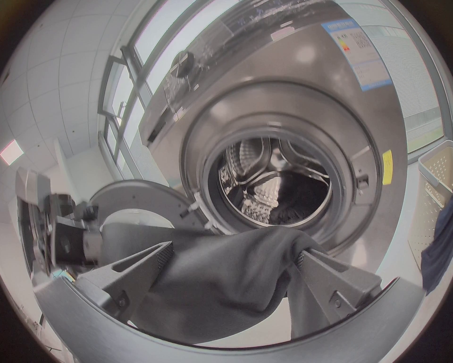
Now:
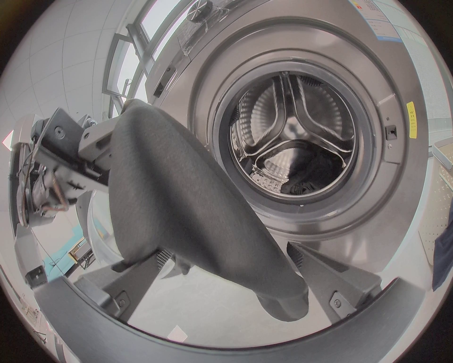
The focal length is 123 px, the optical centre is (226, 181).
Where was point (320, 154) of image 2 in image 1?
[305, 181]
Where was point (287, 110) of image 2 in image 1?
[271, 146]
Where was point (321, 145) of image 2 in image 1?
[306, 174]
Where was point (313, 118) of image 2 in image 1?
[297, 151]
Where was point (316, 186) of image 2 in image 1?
[300, 215]
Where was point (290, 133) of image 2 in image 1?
[277, 162]
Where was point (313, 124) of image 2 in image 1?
[297, 157]
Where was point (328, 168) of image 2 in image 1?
[313, 194]
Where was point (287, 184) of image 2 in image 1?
[275, 209]
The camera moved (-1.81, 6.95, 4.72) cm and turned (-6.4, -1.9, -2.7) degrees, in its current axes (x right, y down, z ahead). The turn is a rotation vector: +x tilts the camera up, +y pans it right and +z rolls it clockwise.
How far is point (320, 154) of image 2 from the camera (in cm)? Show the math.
Same point in image 1: (305, 181)
Lens distortion: too large to triangulate
Depth by eye ≈ 39.5 cm
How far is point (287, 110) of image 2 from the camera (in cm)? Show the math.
Same point in image 1: (271, 146)
Lens distortion: too large to triangulate
Depth by eye ≈ 37.5 cm
